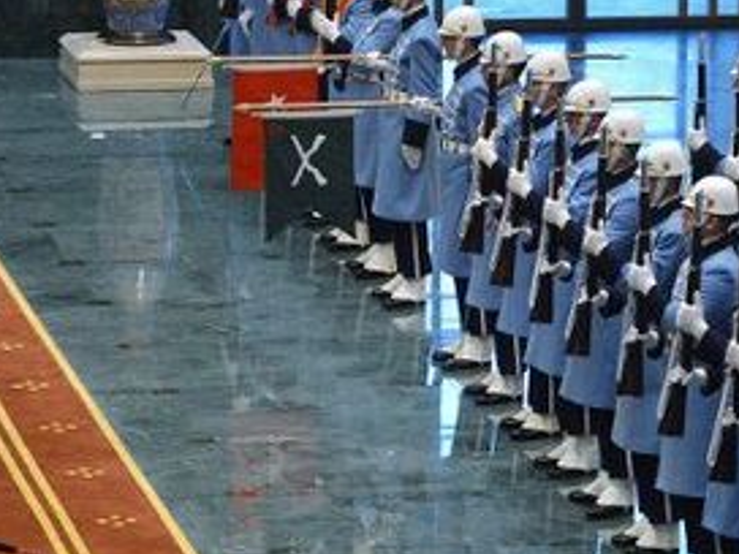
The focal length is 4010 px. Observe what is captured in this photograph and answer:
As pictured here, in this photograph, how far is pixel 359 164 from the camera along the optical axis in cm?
2197

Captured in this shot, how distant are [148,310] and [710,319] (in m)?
5.88

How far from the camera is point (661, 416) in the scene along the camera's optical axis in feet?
52.8

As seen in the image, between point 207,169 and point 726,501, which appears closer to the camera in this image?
point 726,501

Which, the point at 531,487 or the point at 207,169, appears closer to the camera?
the point at 531,487

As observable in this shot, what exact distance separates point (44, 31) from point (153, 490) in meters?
12.5

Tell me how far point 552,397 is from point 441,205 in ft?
6.63

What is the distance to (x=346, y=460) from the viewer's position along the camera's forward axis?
1834 cm

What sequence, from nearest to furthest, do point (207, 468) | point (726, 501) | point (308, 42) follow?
point (726, 501), point (207, 468), point (308, 42)

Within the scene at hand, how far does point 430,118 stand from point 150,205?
11.5ft

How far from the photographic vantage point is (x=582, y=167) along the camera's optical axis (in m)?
17.8

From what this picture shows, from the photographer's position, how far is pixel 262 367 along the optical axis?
20.0 m

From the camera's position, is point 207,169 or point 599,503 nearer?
point 599,503

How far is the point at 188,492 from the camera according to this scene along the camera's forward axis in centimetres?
1778

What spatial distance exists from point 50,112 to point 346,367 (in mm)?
7762

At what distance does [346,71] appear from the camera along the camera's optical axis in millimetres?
22264

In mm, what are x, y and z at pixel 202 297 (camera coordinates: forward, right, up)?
(21582, -897, -110)

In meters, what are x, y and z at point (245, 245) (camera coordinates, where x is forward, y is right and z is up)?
(22.83, -0.70, 0.18)

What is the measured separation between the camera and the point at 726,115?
27350 millimetres

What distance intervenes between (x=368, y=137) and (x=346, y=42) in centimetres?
84

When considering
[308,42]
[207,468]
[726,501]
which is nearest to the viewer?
[726,501]

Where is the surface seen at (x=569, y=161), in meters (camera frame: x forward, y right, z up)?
(17.99, 0.90, 0.52)

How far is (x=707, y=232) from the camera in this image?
1610cm
